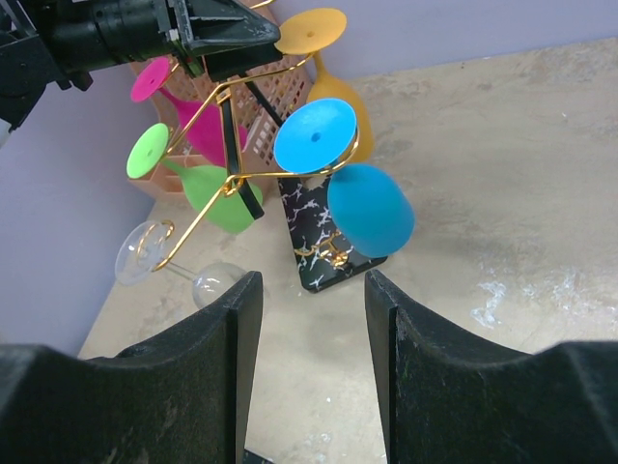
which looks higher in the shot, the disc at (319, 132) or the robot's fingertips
the disc at (319, 132)
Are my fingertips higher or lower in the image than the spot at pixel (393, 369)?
higher
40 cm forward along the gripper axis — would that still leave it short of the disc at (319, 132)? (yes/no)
no
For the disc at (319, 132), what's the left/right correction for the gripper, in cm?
right 0.4 cm
